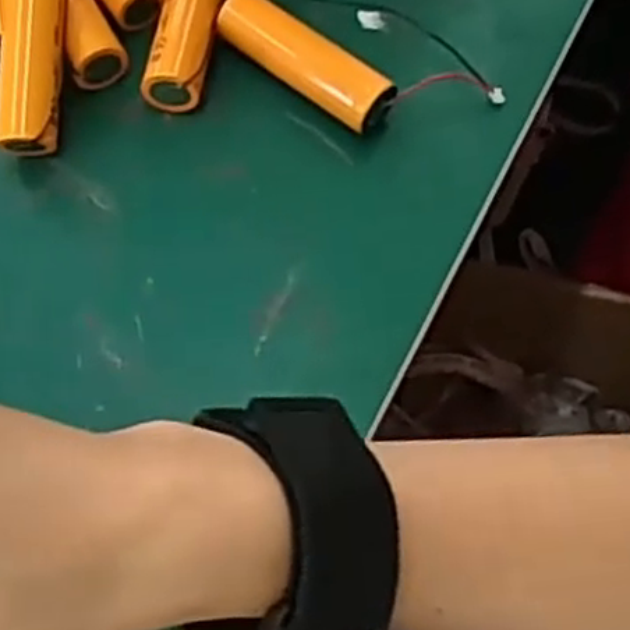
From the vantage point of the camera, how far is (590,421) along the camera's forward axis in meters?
0.927

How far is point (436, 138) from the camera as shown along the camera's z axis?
1.238 feet

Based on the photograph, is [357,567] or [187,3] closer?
[357,567]

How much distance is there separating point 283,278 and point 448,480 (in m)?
0.142

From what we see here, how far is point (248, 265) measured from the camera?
34.8 centimetres

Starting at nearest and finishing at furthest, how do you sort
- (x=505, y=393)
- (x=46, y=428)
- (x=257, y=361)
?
(x=46, y=428), (x=257, y=361), (x=505, y=393)

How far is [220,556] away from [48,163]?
0.213 meters

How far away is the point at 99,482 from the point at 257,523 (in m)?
0.032

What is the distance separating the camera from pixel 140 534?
0.180 m

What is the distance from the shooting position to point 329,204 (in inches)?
14.22

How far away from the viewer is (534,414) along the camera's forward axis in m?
0.882

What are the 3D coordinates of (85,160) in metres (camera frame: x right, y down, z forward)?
(-0.084, -0.056, 0.362)

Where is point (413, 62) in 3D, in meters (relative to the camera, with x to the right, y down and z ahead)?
(0.038, -0.098, 0.391)

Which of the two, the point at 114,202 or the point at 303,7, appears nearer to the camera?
the point at 114,202

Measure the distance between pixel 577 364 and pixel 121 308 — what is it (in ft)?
2.273

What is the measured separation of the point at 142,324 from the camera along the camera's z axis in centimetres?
33.6

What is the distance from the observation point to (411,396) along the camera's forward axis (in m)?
0.924

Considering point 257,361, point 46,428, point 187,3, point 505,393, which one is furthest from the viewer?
point 505,393

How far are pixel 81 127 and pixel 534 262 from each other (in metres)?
0.894

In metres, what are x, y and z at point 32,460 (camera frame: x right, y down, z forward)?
(-0.049, 0.025, 0.173)

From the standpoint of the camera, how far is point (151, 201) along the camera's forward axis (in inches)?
14.07

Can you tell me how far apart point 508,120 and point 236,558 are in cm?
23.9

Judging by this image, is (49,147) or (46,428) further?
(49,147)
